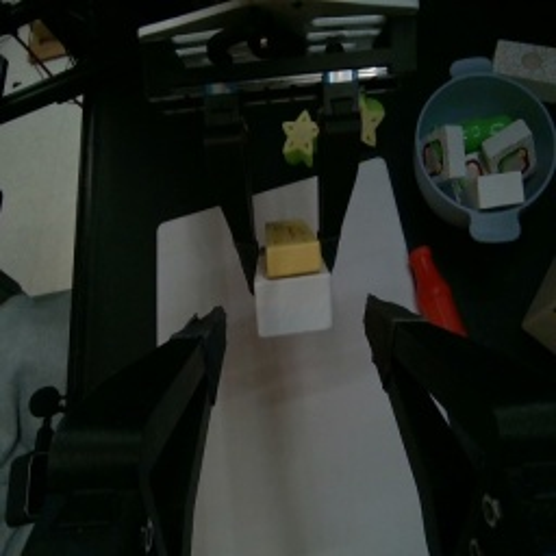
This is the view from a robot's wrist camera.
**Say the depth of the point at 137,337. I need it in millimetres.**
Close to 395mm.

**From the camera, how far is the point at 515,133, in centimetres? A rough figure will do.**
Close to 32cm.

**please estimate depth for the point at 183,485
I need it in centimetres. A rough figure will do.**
10cm, roughly.

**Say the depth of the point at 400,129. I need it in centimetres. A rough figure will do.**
About 41cm from the camera.

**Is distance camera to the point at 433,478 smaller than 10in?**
Yes

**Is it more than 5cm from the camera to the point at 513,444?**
Yes

